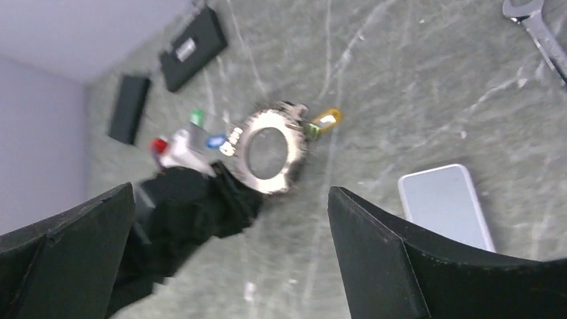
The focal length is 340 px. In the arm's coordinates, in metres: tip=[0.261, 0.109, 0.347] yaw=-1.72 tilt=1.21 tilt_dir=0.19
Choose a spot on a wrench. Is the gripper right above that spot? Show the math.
Wrench: at (524, 15)
Where the gripper would land: (426, 209)
Offset right in the image ≈ 0.112 m
Offset up in the image ≈ 0.201 m
Image right, in the arm's axes = (cos(yaw), sin(yaw)) = (cos(-1.72), sin(-1.72)) = (-0.149, -0.989)
Image up, in the arm's axes = (-sin(yaw), cos(yaw)) = (0.989, -0.149)
Move = offset right × image right + offset up × image up = 0.112 × (-0.149, -0.989) + 0.201 × (0.989, -0.149) = (0.182, -0.141) m
New position = tip + move = (0.261, 0.109) + (0.182, -0.141) = (0.443, -0.032) m
Distance to move = √(0.182² + (-0.141)²) = 0.230 m
Lined up (within 0.02 m)? 0.230 ≥ 0.02, so no
